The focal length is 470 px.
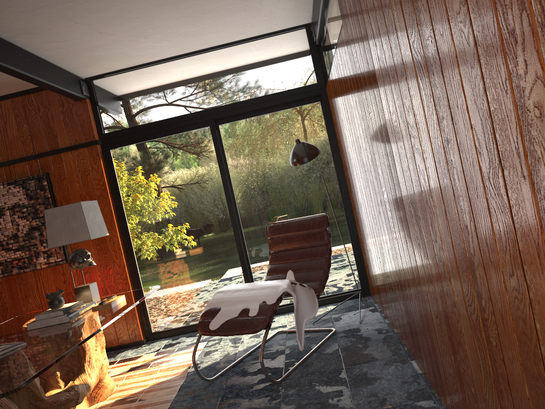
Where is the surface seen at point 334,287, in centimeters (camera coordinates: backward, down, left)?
(-447, 79, -59)

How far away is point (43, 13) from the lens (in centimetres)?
303

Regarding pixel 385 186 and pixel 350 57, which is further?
pixel 350 57

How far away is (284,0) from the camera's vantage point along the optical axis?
3681mm

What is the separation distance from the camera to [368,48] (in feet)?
6.93

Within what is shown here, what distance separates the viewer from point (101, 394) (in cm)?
321

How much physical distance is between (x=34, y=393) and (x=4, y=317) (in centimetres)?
238

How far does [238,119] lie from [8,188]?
2.24 metres

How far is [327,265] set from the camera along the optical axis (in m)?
3.63

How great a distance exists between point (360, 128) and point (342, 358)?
1.46 meters

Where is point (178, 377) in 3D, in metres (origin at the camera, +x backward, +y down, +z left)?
(-3.34, 1.23, 0.66)

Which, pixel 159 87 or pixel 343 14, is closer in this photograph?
pixel 343 14

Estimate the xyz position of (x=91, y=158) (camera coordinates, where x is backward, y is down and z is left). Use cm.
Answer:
(-443, -43, 170)

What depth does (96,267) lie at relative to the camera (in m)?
4.46

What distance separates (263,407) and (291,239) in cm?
154

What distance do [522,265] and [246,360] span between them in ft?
8.74

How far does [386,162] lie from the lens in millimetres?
2266

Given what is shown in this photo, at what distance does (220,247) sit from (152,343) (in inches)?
43.4

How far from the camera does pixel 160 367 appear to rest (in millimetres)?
3612

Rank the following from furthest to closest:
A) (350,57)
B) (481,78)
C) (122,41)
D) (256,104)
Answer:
(256,104) → (122,41) → (350,57) → (481,78)

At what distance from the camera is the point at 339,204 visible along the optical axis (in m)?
4.44

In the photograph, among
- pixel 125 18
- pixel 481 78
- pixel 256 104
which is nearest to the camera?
pixel 481 78
